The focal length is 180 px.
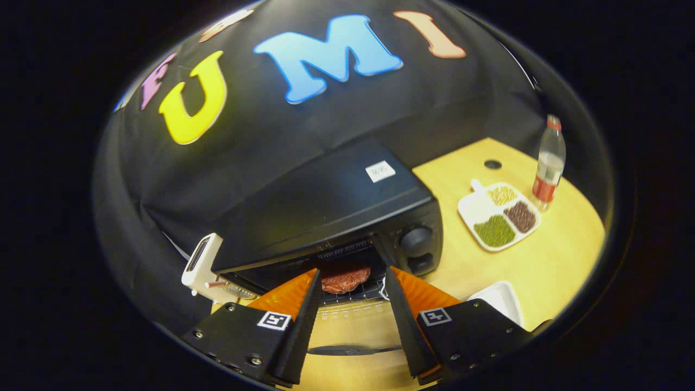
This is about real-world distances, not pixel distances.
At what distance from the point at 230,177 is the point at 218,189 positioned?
73 mm

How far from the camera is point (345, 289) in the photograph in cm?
22.6

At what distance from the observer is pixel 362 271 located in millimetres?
245

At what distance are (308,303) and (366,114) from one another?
453 mm

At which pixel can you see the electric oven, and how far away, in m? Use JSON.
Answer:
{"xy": [326, 211], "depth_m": 0.201}

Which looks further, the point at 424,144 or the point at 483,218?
the point at 424,144

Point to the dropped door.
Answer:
[347, 331]

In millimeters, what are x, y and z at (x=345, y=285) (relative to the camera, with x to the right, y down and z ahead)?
(-5, 146, 229)

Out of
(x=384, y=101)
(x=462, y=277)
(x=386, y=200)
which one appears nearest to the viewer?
(x=386, y=200)

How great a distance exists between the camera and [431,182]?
1.420 feet

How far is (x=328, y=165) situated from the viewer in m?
0.319

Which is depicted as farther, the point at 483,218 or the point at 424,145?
the point at 424,145

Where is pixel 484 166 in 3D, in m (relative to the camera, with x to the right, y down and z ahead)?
(0.385, -0.105, 0.375)

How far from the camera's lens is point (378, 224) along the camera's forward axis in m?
0.158

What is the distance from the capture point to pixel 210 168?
406 millimetres

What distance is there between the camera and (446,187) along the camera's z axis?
0.391 metres

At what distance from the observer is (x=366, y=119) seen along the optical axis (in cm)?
40.7

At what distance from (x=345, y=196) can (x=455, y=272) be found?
237 mm

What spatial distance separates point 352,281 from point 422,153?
43.9 cm
